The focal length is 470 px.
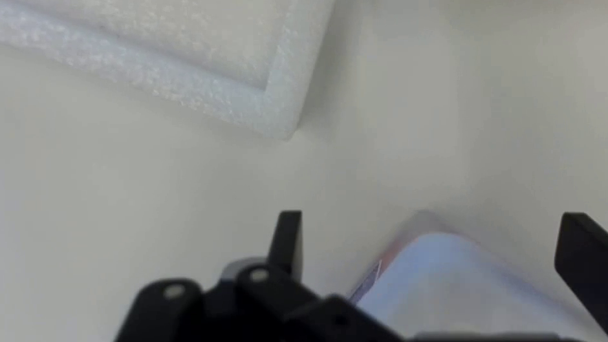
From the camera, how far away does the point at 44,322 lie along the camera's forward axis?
32.4 centimetres

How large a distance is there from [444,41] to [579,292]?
15.5 centimetres

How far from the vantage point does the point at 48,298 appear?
1.049 ft

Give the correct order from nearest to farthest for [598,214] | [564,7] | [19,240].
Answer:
1. [564,7]
2. [598,214]
3. [19,240]

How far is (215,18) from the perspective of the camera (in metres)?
0.253

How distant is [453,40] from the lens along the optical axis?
0.823ft

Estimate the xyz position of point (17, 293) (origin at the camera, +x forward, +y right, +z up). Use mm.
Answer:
(321, -185, -80)

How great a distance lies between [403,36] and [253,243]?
15.0 cm

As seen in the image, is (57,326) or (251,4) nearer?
(251,4)

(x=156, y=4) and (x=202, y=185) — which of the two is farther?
(x=202, y=185)

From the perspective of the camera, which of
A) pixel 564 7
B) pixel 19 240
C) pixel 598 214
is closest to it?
pixel 564 7

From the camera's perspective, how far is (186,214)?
294 mm

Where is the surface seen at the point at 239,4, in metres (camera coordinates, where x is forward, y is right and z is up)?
(0.249, -0.033, 0.086)

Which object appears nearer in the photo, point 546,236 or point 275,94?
point 275,94

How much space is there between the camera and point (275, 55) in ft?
0.779

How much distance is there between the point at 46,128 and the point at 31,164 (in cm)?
2.6

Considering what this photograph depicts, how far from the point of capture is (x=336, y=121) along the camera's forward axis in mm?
270

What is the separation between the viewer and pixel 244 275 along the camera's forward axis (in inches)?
4.56

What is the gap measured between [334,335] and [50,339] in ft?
1.005

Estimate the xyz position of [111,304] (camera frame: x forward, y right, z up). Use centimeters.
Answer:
(31.5, -12.3, -8.7)

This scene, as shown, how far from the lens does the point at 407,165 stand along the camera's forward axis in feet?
0.887

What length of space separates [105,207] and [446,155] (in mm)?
208

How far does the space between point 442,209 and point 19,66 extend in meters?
0.257
